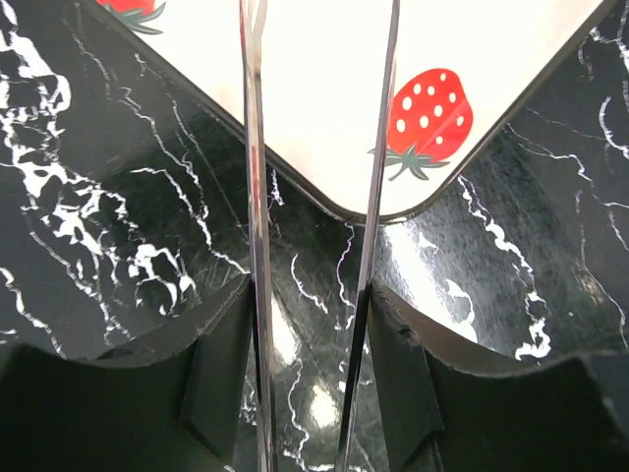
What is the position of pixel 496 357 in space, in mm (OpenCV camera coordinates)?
(36, 24, 77)

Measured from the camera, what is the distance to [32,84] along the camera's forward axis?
0.746 feet

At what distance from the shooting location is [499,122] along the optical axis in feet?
0.638

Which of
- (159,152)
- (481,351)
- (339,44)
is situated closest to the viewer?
(481,351)

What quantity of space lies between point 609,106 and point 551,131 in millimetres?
32

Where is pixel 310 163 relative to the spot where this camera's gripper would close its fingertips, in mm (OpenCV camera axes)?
(-1, -61, 60)

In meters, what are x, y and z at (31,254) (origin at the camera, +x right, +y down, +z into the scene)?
(-0.182, 0.009, 0.243)

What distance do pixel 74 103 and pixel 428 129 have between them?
0.208 metres

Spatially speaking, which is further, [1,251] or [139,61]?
[1,251]

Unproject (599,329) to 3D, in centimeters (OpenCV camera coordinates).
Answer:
(16.6, 5.3, 22.2)

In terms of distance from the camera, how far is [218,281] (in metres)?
0.236

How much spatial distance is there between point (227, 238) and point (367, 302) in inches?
4.45

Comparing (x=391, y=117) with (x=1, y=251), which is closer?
(x=391, y=117)

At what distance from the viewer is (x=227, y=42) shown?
210 millimetres

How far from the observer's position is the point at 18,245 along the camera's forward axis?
24.3 centimetres

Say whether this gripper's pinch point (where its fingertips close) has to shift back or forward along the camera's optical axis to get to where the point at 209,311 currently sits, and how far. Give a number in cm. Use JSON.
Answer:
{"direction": "back", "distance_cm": 4.3}

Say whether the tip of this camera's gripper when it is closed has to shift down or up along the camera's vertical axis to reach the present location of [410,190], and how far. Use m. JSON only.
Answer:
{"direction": "up", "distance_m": 0.046}

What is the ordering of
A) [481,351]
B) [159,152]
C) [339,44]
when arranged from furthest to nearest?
[159,152], [339,44], [481,351]

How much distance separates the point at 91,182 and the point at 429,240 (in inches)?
8.14

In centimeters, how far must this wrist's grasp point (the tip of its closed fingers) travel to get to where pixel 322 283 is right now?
8.2

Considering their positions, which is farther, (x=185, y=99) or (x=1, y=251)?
(x=1, y=251)

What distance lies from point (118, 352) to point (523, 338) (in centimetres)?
22.4

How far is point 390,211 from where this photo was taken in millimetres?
206

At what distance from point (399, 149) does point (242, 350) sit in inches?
5.56

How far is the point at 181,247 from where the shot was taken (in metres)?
0.234

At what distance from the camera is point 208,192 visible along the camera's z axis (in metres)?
0.228

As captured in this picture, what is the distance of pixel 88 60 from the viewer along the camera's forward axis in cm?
22.3
